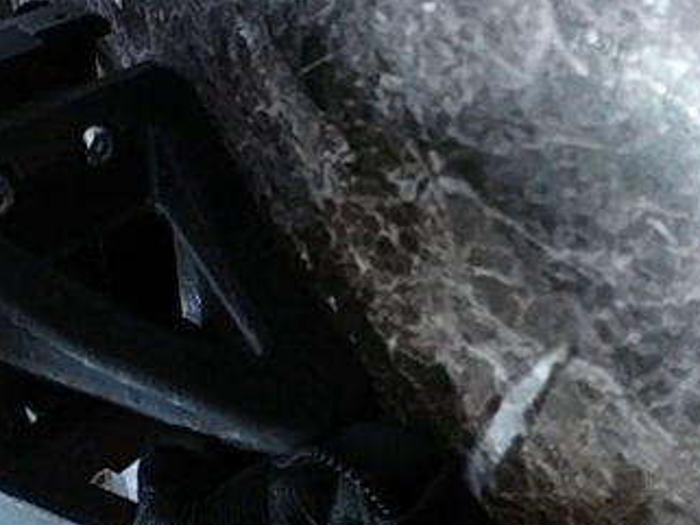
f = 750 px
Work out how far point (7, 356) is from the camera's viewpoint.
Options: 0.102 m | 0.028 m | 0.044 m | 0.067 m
0.102 m
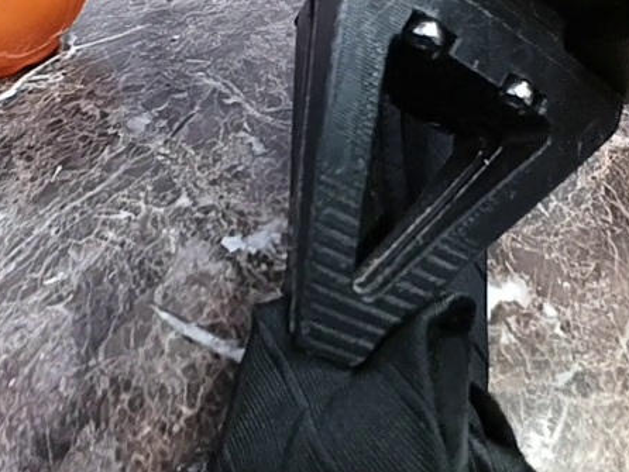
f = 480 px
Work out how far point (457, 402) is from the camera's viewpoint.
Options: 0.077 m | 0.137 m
0.077 m
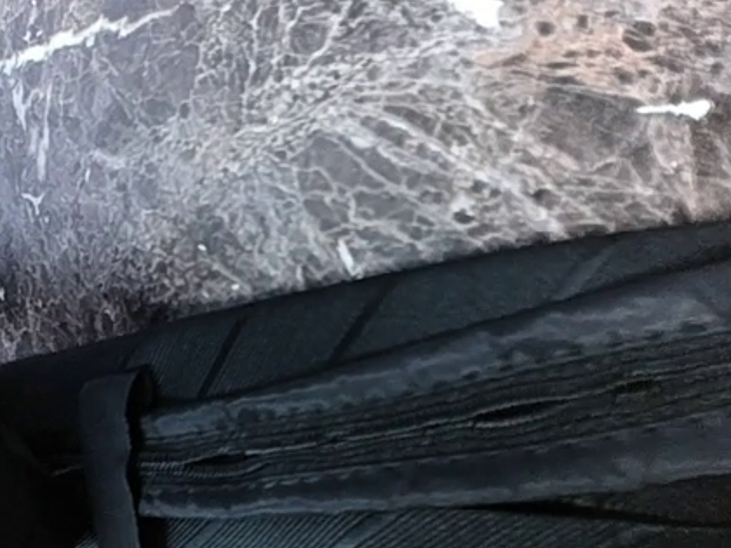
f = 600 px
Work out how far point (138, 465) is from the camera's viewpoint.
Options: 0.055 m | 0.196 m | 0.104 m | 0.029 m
0.104 m
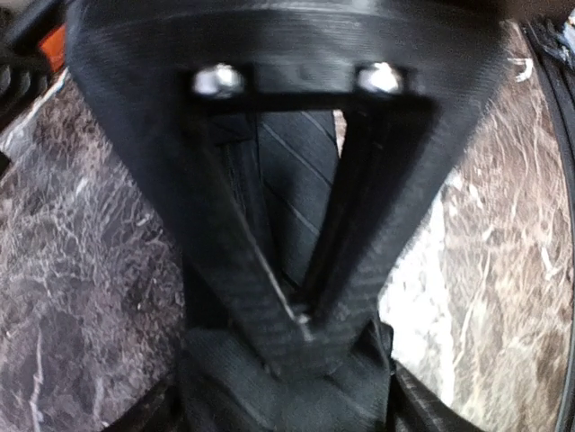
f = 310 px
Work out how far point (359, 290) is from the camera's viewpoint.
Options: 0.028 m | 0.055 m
0.055 m
